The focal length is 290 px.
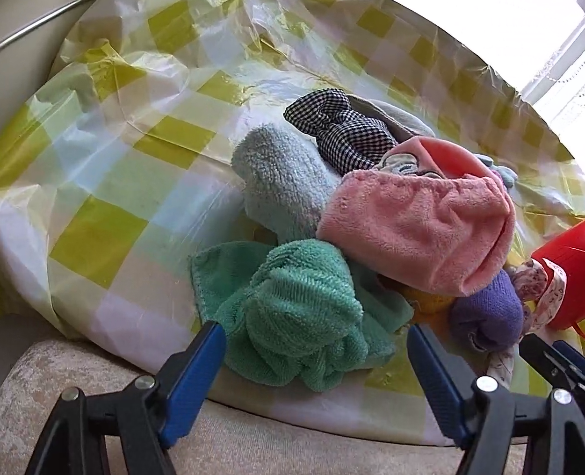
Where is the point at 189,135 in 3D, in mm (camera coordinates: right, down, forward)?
(-92, -90, 233)

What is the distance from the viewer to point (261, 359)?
0.147 metres

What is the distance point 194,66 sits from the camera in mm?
276

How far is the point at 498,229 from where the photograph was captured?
0.146 m

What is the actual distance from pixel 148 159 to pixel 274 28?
31.0 centimetres

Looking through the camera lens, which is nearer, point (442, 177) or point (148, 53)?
point (442, 177)

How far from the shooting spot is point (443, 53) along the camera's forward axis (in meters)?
0.417

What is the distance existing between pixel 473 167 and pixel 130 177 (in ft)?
0.798

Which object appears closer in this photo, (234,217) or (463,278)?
(463,278)

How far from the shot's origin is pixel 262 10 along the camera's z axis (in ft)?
1.110

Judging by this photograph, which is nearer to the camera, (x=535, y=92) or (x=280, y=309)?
(x=280, y=309)

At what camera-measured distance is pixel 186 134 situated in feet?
0.764

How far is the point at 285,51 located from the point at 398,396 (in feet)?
1.453

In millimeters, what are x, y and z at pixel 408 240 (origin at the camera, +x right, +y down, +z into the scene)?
(56, 1, 132)

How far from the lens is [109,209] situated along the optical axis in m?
0.171

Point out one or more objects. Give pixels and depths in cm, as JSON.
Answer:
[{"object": "green towel", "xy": [299, 318], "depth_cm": 11.0}, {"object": "pink cloth", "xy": [420, 234], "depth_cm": 13.2}, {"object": "checked tablecloth", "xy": [97, 234], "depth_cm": 15.9}, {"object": "checked black-and-white cloth", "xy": [341, 136], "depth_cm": 21.1}, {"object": "pale blue towel", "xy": [280, 183], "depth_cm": 14.8}]

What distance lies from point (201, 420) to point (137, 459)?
0.088 m

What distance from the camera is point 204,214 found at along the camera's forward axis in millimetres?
195
